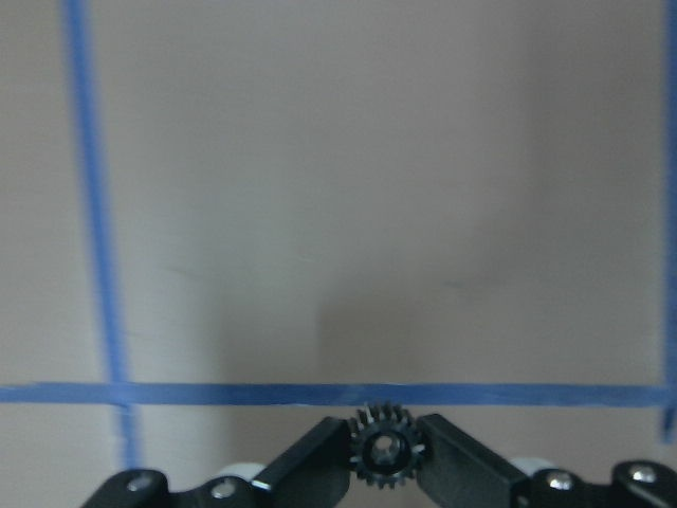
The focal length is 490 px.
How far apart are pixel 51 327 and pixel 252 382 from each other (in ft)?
0.287

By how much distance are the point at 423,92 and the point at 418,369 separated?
110mm

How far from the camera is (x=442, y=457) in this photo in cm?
11.6

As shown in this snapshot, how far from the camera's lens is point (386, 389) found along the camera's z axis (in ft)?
0.661

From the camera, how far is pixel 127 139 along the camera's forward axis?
0.197m

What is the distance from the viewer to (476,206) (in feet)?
0.637

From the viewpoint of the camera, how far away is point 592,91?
7.45 inches

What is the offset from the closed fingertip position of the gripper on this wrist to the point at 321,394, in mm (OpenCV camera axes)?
(-21, 0, 43)

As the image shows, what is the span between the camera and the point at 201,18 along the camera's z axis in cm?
19.1

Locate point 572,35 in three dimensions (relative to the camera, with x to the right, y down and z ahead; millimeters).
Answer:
(89, -84, 187)

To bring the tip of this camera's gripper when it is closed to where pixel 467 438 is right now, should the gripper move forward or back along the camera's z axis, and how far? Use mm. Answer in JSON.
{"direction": "back", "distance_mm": 45}

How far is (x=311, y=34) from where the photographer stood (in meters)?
0.190

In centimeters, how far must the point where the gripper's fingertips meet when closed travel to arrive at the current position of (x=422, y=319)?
5.4

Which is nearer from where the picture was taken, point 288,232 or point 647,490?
point 647,490

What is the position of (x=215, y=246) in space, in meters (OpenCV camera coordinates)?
(-0.051, -0.004, 0.199)

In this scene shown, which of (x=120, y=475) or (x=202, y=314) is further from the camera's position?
(x=202, y=314)

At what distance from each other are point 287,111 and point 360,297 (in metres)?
0.080

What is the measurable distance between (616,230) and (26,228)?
0.783ft

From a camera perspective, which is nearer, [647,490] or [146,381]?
[647,490]

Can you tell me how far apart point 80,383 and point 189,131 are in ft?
0.378

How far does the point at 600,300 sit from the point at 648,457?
6.9cm

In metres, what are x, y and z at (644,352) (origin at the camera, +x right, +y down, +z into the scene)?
(0.122, 0.039, 0.197)

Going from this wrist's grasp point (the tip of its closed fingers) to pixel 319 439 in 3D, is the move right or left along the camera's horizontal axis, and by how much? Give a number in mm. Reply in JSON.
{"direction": "left", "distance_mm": 18}

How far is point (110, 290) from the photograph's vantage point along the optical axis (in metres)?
0.203

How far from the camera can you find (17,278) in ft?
0.670
